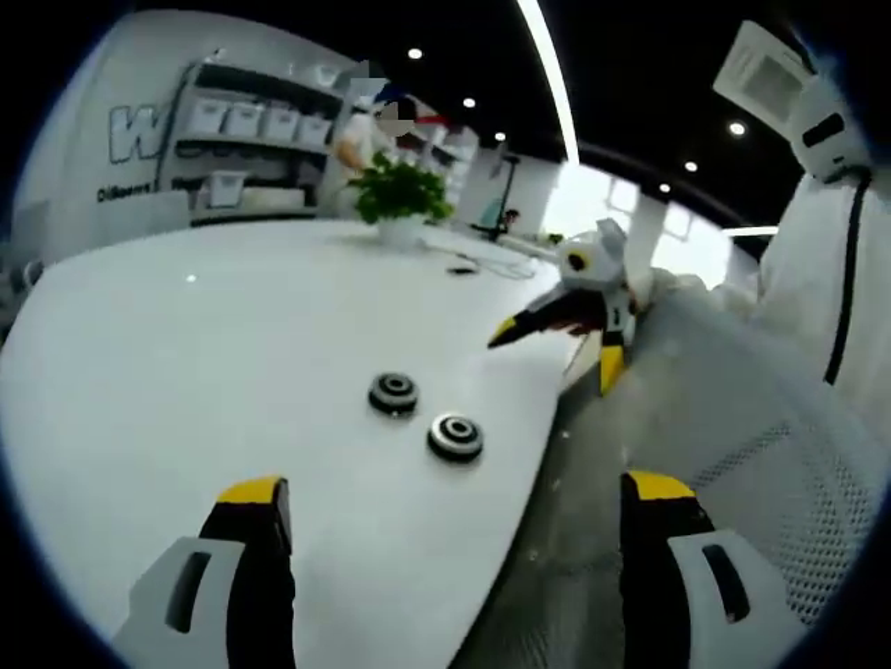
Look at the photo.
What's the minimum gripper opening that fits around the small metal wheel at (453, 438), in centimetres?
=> 4 centimetres
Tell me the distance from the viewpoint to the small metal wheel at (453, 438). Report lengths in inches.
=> 8 inches
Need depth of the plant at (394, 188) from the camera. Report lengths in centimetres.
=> 80 centimetres
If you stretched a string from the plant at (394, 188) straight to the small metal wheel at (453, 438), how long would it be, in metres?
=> 0.81 metres
